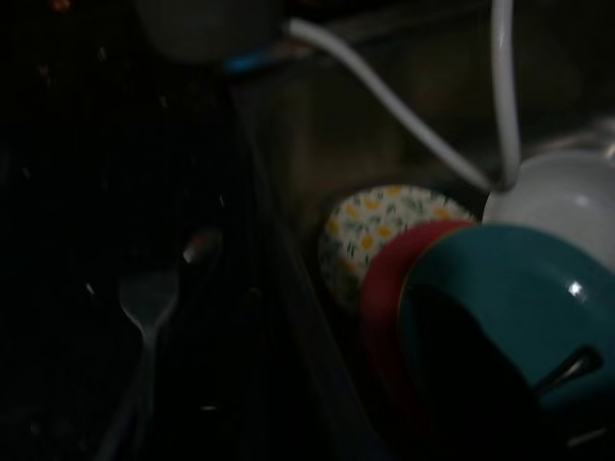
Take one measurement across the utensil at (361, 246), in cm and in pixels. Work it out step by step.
Physical size ≈ 16.0 cm
Edges: (323, 277), (432, 190)
Size in pixels = √((432 - 323)² + (277 - 190)²) = 139 px
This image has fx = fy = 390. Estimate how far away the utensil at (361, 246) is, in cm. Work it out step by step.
Depth = focal length × physical size / size in pixels = 390 × 16.0 / 139 = 44.9 cm
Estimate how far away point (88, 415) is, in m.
0.164
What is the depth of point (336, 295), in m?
0.410
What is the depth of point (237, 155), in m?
0.248
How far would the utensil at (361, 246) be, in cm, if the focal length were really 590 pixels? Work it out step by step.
Depth = focal length × physical size / size in pixels = 590 × 16.0 / 139 = 67.9 cm
